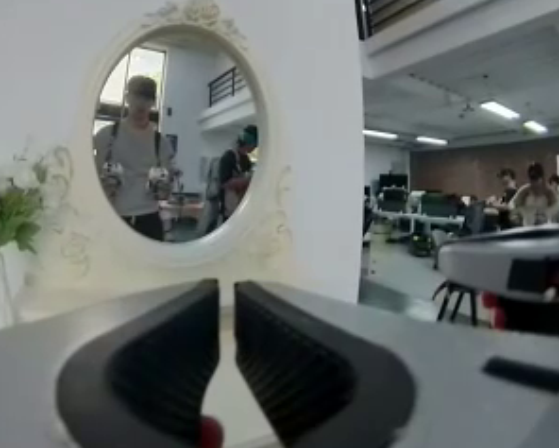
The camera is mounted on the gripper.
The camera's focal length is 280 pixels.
> distance from camera to the surface at (199, 99)? Answer in a sentence.
From the viewpoint of this photo, the surface at (199, 99) is 587 mm away.
> What depth would a depth sensor at the camera report for the surface at (193, 252)? Answer in a sentence.
Measured from the camera, the surface at (193, 252) is 606 mm away.
> Of the surface at (282, 104) and the surface at (70, 0), which has the smaller depth? Answer in a sentence.
Weighing the surface at (282, 104) against the surface at (70, 0) for camera distance, the nearer is the surface at (70, 0).
> closest to cam between the surface at (131, 25) and the surface at (274, 182)? Answer in a sentence.
Of the surface at (131, 25) and the surface at (274, 182), the one in front from the camera's view is the surface at (131, 25).
> Let me know the depth of the surface at (244, 123). Answer in a sentence.
The estimated depth of the surface at (244, 123) from the camera is 665 mm.
> how far is it the surface at (282, 104) to the surface at (274, 182)
Answer in a sentence.
As the crow flies, the surface at (282, 104) to the surface at (274, 182) is 205 mm.
